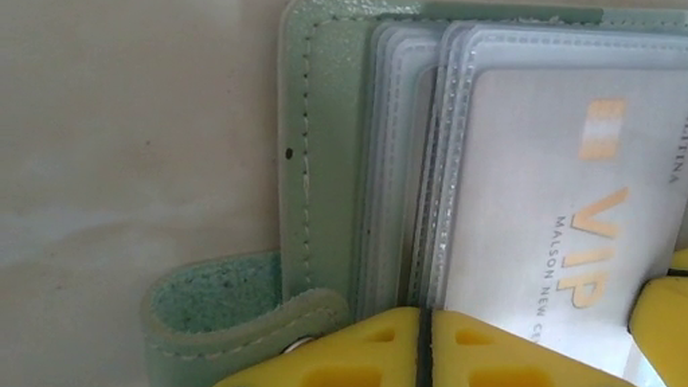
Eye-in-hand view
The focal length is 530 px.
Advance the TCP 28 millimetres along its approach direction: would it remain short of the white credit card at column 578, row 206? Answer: No.
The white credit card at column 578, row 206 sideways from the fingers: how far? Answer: Right 27 millimetres.
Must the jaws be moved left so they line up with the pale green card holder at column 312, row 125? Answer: Yes.
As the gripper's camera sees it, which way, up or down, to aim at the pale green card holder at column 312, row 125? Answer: Up.
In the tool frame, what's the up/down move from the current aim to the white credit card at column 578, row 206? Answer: Up 20 millimetres.
